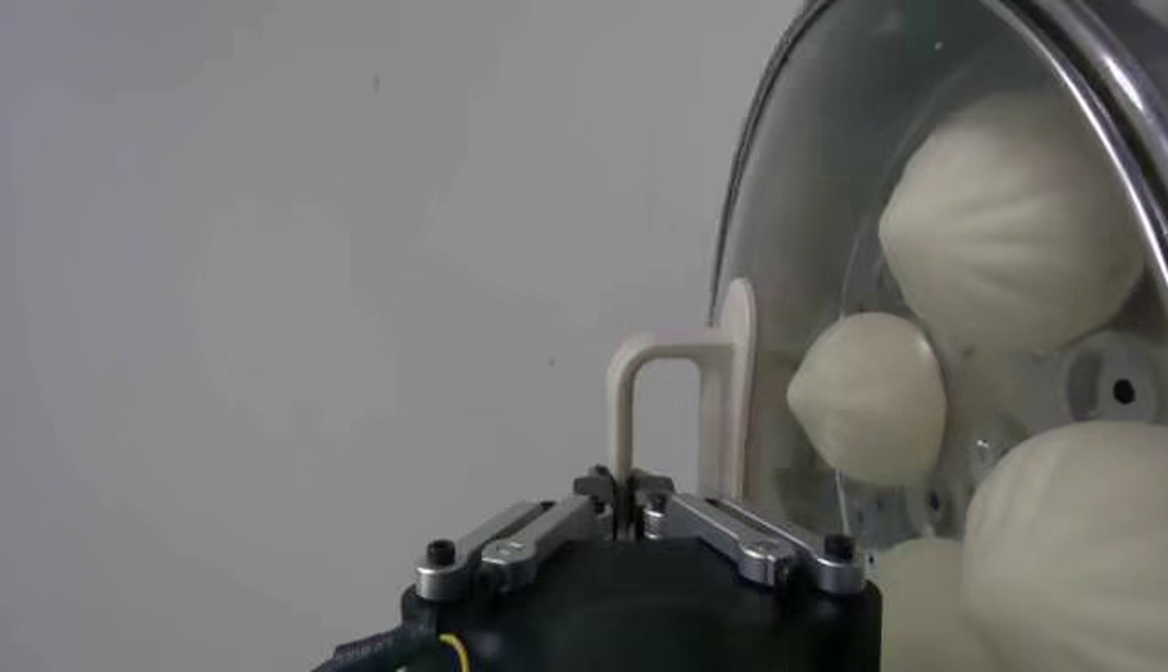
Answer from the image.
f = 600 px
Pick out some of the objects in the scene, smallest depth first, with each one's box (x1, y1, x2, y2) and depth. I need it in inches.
white steamed bun: [962, 422, 1168, 672], 5.1 in
white steamed bun: [880, 93, 1142, 349], 6.6 in
white steamed bun: [874, 539, 995, 672], 7.8 in
white steamed bun: [787, 312, 945, 486], 9.6 in

